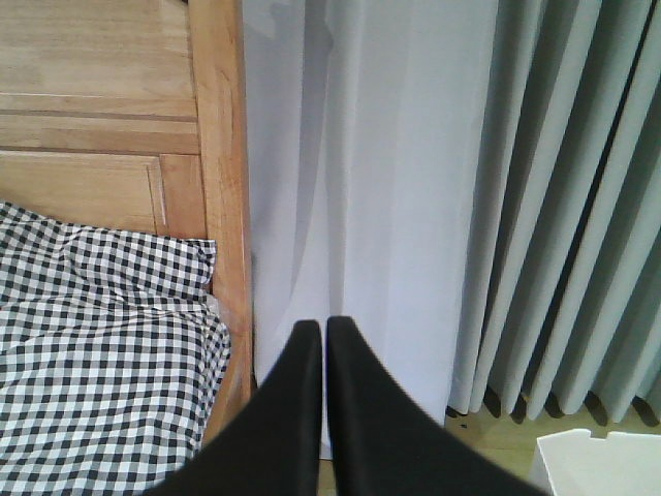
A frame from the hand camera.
What's the distance to pixel (205, 74) from the camera position, in inches?
Answer: 28.8 inches
What's the 3D distance pixel (253, 203) to pixel (615, 328), in inches?
Answer: 33.9 inches
From where this photo was taken, how far away is pixel (156, 54), in inches?
Answer: 28.8 inches
What's the distance to pixel (589, 478) from the camera position, in inches?
Answer: 28.7 inches
quick q: pixel (437, 136) under 50 inches from the cam?
Answer: yep
Give me the range from the camera to pixel (253, 203). (Unit: inches)
Answer: 36.8 inches
